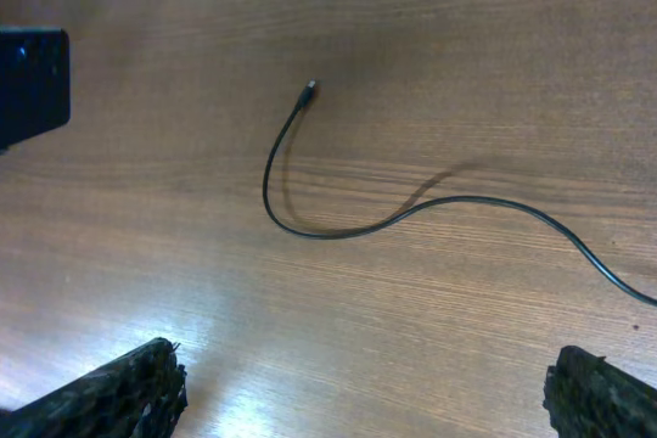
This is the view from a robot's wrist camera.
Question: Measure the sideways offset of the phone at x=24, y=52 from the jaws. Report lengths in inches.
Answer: left: 9.2 inches

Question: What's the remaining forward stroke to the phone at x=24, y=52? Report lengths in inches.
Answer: 8.5 inches

